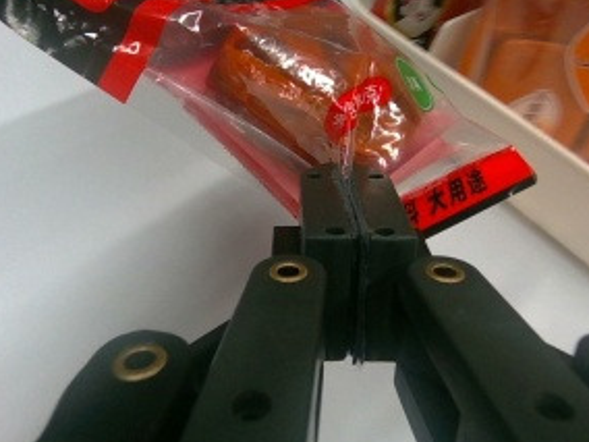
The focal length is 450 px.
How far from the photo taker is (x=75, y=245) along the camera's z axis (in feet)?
0.631

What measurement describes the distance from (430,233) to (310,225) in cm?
4.1

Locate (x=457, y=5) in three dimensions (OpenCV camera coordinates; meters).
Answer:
(0.090, -0.119, 0.245)

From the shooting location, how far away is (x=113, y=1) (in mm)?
123

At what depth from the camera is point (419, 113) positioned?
0.139 meters

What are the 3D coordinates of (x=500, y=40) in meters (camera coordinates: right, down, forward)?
(0.098, -0.086, 0.209)

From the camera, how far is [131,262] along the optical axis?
191 millimetres

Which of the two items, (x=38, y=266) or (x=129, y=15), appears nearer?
(x=129, y=15)

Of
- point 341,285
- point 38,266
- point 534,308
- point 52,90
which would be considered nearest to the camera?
point 341,285

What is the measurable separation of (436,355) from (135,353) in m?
0.043

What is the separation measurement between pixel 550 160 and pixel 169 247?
0.576 feet

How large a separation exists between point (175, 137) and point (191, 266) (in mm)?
77

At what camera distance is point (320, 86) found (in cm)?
13.1

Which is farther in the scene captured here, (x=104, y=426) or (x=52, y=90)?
(x=52, y=90)

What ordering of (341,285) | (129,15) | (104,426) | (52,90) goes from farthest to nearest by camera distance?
(52,90)
(129,15)
(341,285)
(104,426)

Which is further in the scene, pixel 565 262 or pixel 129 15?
pixel 565 262

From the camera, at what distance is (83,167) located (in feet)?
0.712

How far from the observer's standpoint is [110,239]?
0.644 ft

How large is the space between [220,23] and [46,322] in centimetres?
12.6

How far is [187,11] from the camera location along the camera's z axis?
129mm

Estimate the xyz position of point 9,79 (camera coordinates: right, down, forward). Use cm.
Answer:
(-15.1, -7.5, 24.3)

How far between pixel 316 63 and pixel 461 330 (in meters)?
0.097

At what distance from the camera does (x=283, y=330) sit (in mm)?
64
